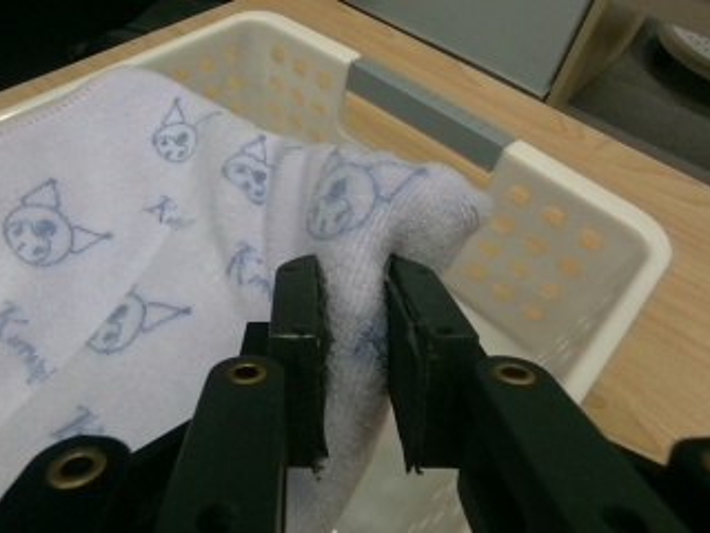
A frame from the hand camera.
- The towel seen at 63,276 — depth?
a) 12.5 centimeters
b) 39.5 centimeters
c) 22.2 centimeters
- a
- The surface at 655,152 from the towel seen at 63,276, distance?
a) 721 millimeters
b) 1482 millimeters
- b
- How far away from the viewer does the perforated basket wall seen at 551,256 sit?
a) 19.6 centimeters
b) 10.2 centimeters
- a
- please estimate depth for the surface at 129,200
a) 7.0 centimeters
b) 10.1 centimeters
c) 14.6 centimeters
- c
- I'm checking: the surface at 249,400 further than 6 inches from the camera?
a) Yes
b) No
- b
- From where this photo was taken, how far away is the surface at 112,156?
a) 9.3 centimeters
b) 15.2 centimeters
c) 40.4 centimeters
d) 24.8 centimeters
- b
